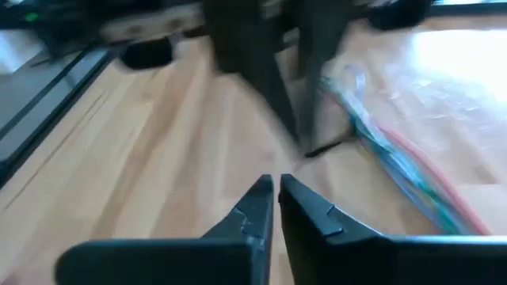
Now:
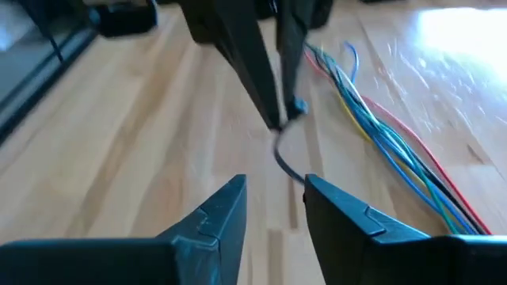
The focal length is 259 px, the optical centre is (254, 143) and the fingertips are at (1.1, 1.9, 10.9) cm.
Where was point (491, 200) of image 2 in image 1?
[503, 220]
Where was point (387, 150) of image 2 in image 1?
[393, 170]
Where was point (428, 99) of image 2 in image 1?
[432, 118]
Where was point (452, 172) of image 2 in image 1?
[462, 192]
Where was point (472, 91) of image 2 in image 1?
[473, 110]
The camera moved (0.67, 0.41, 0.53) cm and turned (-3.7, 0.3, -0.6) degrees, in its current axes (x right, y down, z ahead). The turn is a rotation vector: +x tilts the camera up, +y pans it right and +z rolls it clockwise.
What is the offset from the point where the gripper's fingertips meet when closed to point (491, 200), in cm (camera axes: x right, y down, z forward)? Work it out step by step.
In image 1: (503, 220)
Lens distortion: small
Corrected for the turn = (503, 220) rotated by (3.7, -0.3, 0.6) degrees = (495, 204)
Disparity in x = 495 − 491 = 4 px, too small to triangulate
Estimated depth ≈ 17.6 cm
Right of the camera ≈ 16.3 cm
Down from the camera ≈ 3.9 cm
Offset = (right, down, depth) − fingertips = (16.3, 3.9, 17.6) − (1.1, 1.9, 10.9) = (15.2, 2.0, 6.7) cm
Would the fingertips close on that exact spot? no
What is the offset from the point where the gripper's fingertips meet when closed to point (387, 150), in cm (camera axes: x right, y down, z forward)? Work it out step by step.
In image 1: (393, 170)
Lens distortion: small
Corrected for the turn = (393, 170) rotated by (3.7, -0.3, 0.6) degrees = (390, 155)
Disparity in y = 155 − 150 = 5 px, too small to triangulate
Estimated depth ≈ 20.6 cm
Right of the camera = (x − centre x) × depth / focal length = (387 − 254) × 20.6 / 259 = 10.6 cm
Down from the camera = (y − centre y) × depth / focal length = (150 − 143) × 20.6 / 259 = 0.6 cm
Offset = (right, down, depth) − fingertips = (10.6, 0.6, 20.6) − (1.1, 1.9, 10.9) = (9.5, -1.3, 9.7) cm
Would the fingertips close on that exact spot? no
